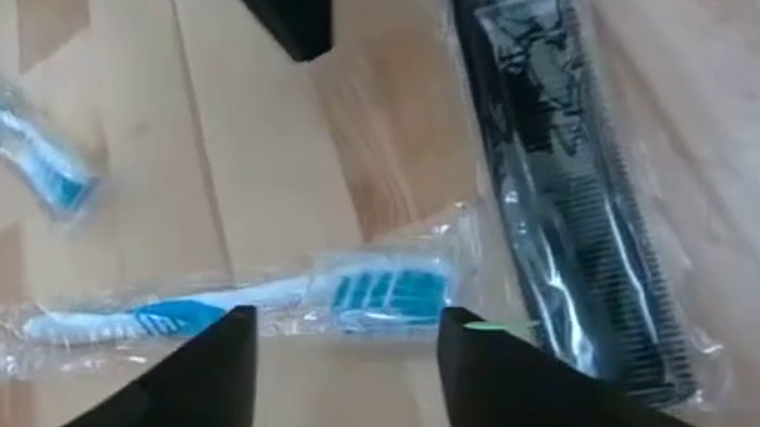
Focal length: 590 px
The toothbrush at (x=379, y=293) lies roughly 0.042 m from the fingertips.
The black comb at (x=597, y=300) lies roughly 0.062 m from the fingertips.
